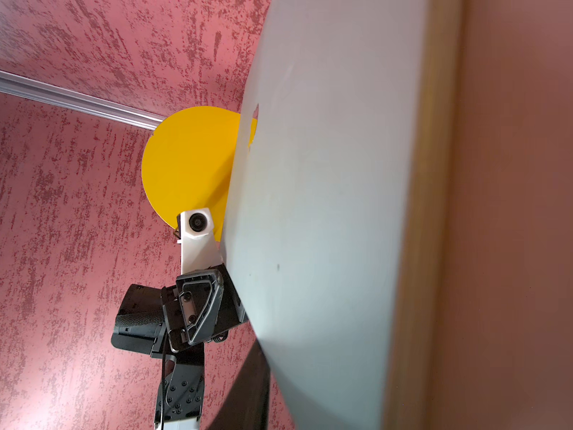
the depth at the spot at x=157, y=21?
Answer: 312 mm
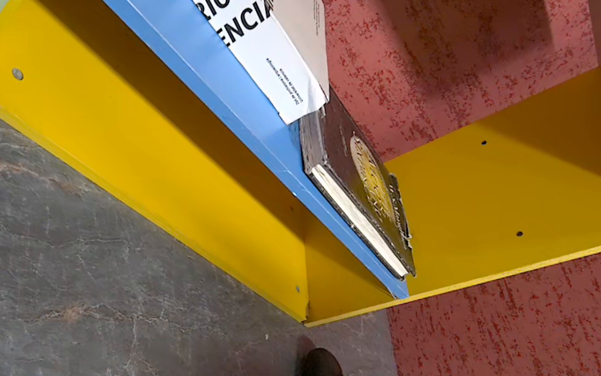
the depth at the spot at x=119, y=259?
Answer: 354 mm
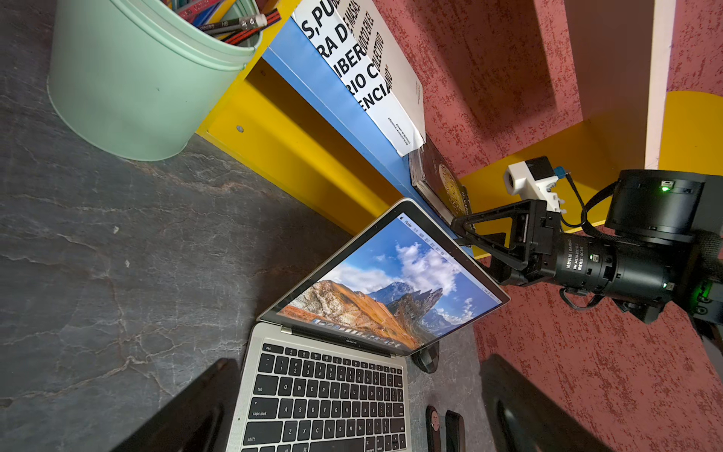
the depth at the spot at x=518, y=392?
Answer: 73 mm
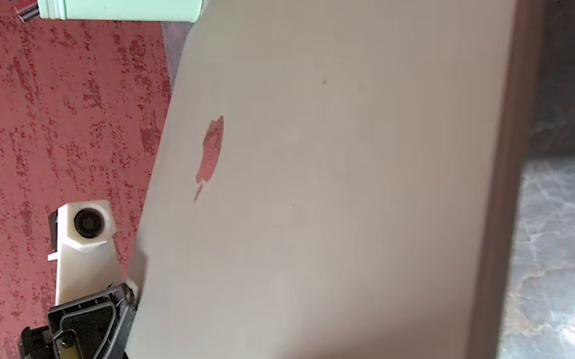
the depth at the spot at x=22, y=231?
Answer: 672 mm
